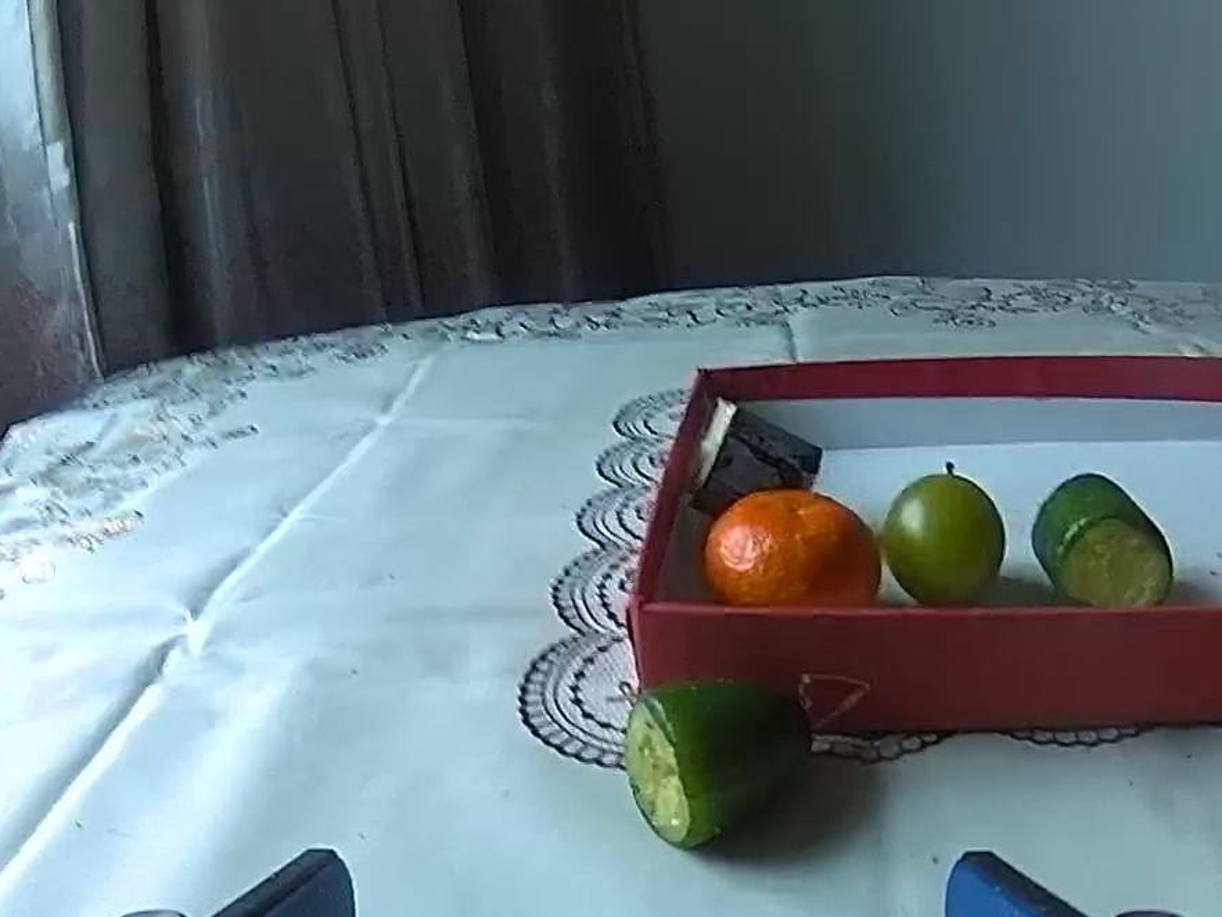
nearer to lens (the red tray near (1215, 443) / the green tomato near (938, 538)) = green tomato
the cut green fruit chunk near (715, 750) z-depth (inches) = 7.7
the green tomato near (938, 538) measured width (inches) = 1.3
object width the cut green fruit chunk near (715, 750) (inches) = 1.4
